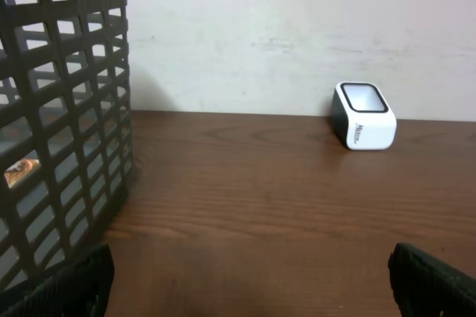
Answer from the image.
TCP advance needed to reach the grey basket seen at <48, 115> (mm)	107
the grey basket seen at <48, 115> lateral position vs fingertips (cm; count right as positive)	-13.0
